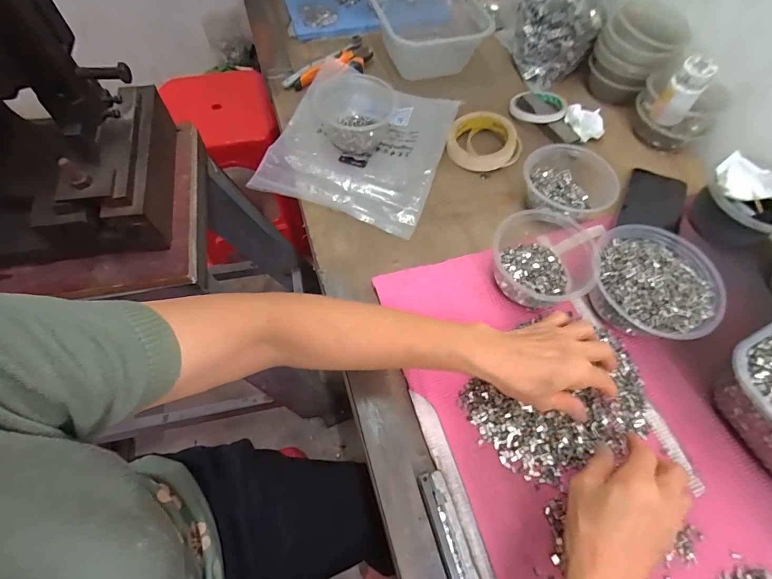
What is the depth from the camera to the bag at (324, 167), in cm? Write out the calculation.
Opposite edges: (265, 152), (424, 205)
True size across the view: about 24.6 cm
Size in the image = sqrt((424 - 265)^2 + (205 - 152)^2) = 168 px
Focal length: about 390 px
Distance from the camera = focal length * true size / size in the image = 390 * 24.6 / 168 = 57.1 cm
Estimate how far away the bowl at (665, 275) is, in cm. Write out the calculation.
Opposite edges: (588, 294), (726, 293)
True size across the view: about 15.7 cm
Size in the image = sqrt((726 - 588)^2 + (294 - 293)^2) = 138 px
Distance from the camera = focal length * true size / size in the image = 390 * 15.7 / 138 = 44.4 cm
